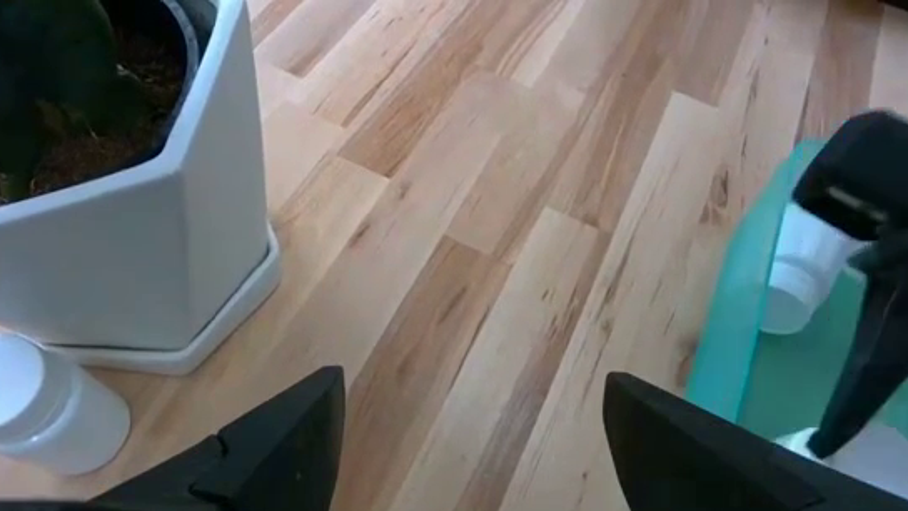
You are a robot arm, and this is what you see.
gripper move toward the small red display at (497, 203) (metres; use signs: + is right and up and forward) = Small red display not found.
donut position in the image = Not in this picture.
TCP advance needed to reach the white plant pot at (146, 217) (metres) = 0.061
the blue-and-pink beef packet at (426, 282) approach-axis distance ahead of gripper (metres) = No blue-and-pink beef packet visible.
